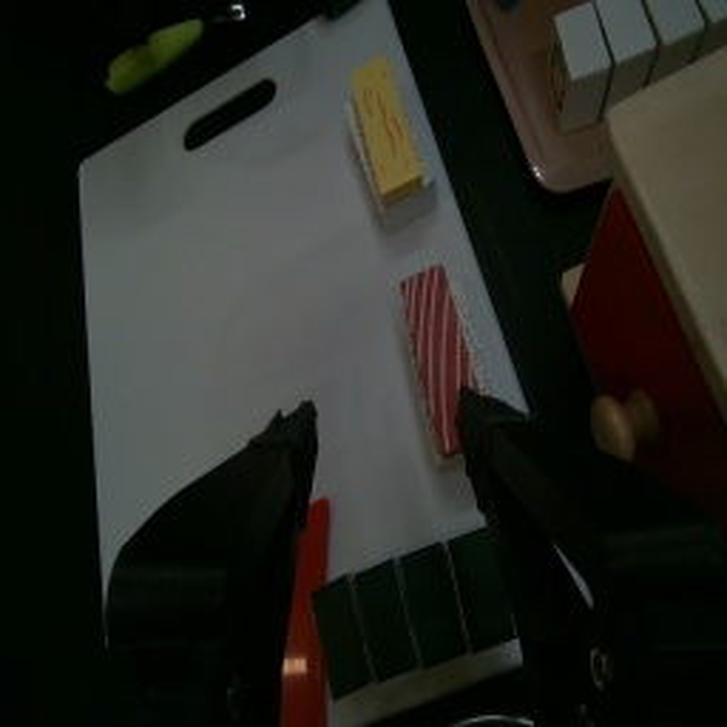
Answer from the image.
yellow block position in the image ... (x=387, y=134)
